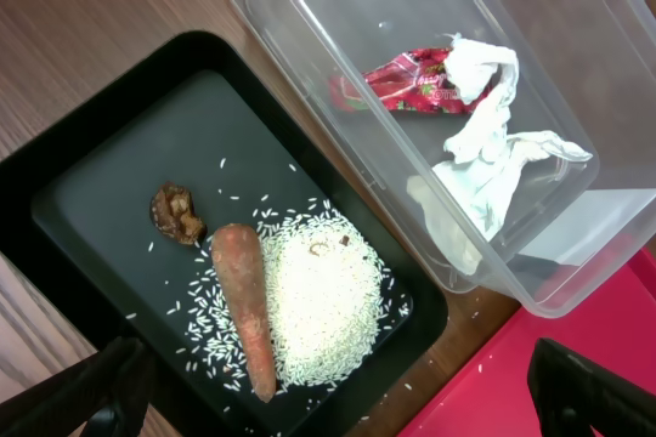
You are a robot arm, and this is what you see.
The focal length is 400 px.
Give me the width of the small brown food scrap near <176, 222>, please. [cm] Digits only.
2.7

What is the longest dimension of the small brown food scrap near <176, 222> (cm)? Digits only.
4.1

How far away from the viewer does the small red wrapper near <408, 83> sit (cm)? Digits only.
30.7

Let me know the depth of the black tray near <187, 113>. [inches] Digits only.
11.3

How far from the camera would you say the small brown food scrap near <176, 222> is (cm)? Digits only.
26.1

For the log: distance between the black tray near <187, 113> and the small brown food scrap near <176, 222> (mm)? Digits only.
84

